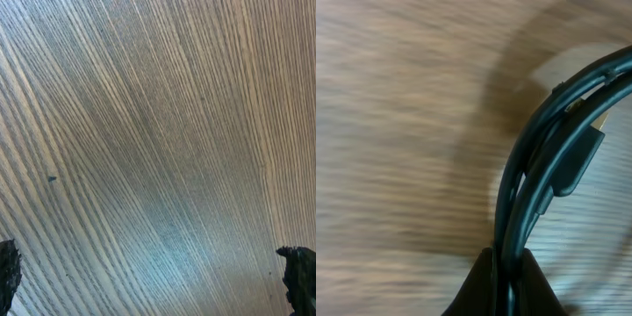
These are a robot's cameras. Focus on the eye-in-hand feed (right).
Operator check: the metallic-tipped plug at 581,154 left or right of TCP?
The metallic-tipped plug at 581,154? right.
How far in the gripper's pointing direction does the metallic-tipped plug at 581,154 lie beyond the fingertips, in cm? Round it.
The metallic-tipped plug at 581,154 is 1 centimetre ahead.
